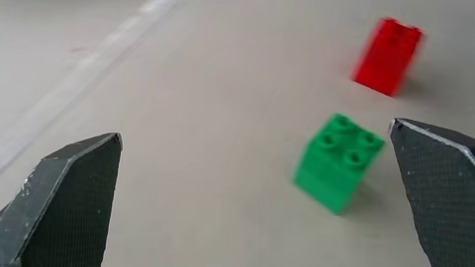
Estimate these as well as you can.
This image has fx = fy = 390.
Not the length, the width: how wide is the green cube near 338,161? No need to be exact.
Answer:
30 millimeters
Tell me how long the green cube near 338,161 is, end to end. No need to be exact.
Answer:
47 millimeters
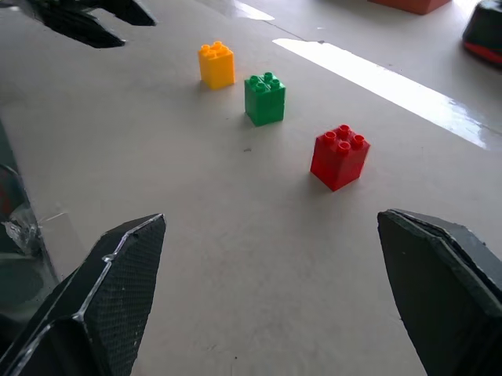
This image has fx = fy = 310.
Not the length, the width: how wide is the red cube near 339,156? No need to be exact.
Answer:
48 millimeters
